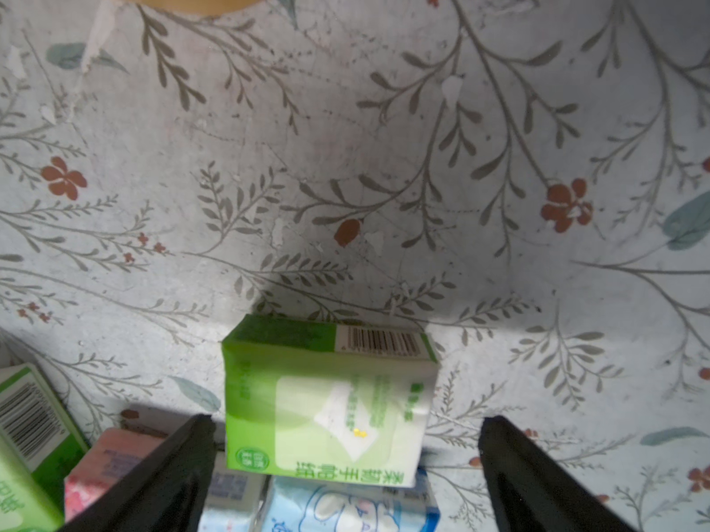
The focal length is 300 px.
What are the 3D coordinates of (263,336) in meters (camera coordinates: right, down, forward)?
(-0.032, 0.023, 0.104)

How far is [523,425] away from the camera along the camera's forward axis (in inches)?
5.66

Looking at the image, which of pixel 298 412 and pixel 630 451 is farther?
pixel 630 451

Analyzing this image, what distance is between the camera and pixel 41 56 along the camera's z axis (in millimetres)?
93

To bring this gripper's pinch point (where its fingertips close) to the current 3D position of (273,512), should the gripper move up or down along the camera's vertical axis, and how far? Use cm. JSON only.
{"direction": "down", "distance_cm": 4.4}

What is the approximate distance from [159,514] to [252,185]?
3.47 inches

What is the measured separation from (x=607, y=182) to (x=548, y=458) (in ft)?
0.294

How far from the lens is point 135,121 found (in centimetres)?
10.0

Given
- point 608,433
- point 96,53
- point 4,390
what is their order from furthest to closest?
point 608,433 → point 4,390 → point 96,53

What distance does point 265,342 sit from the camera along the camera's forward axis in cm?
10.1

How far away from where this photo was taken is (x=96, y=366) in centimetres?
13.1

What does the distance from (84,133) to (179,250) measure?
0.047 metres

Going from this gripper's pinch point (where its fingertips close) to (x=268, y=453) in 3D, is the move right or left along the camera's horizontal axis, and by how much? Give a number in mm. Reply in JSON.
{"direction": "left", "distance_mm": 31}

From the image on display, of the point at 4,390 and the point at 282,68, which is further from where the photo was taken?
the point at 4,390

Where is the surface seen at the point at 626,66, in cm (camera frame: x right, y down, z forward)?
(8.7, -6.0, 9.5)

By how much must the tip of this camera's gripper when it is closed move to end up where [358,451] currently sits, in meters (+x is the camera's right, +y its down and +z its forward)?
(0.002, 0.013, 0.013)

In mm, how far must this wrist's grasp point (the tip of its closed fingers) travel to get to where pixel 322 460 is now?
25

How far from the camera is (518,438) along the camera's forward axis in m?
0.085

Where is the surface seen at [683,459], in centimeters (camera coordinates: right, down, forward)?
(16.3, 9.0, 15.2)

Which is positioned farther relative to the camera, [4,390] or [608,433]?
[608,433]

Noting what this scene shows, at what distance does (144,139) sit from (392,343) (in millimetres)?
110

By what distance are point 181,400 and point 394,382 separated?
103 mm

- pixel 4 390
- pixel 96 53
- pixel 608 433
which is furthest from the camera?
pixel 608 433

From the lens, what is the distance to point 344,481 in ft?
0.374

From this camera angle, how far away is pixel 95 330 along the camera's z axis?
125mm

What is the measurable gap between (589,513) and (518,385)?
0.077 meters

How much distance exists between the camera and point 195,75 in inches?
3.75
